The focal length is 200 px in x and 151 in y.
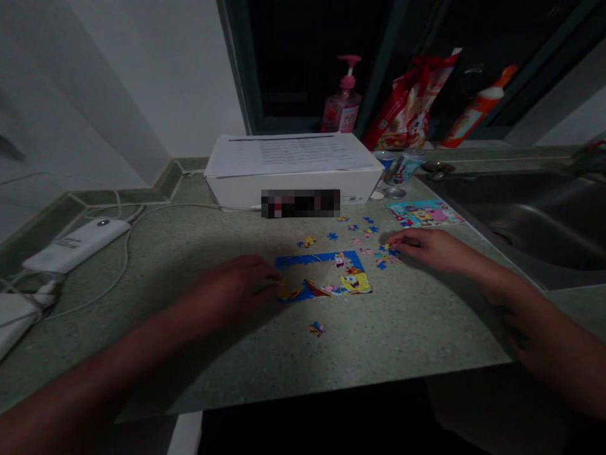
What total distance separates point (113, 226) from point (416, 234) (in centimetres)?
56.8

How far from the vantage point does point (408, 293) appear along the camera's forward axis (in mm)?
320

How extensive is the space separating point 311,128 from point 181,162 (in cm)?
45.5

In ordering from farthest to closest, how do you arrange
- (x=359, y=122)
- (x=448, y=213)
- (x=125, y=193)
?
(x=359, y=122) → (x=448, y=213) → (x=125, y=193)

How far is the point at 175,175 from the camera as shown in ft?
1.736

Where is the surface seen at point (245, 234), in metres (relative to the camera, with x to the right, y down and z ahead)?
(-0.118, 0.019, 0.403)

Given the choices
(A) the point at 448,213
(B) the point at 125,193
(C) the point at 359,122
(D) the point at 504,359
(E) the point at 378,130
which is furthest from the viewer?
(C) the point at 359,122

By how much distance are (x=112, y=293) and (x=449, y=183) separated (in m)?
0.819

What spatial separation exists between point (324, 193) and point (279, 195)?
9.6cm

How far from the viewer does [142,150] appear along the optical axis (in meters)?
0.427

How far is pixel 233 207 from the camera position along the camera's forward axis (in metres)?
0.416

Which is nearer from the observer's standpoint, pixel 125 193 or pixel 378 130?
pixel 125 193

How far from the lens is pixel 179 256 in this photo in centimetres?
35.8

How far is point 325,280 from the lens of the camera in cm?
33.0

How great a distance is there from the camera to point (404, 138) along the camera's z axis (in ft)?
1.772

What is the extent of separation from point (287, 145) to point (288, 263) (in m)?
0.351

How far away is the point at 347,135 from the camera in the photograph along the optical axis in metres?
0.494

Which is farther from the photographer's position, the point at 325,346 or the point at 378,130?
the point at 378,130

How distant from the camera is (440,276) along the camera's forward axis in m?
0.344

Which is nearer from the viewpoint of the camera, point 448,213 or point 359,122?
point 448,213

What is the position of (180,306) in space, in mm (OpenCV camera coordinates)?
(-130, 111, 207)

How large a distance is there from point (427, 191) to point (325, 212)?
32.1cm

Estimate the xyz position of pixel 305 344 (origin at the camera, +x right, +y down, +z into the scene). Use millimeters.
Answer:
(4, 208, 263)
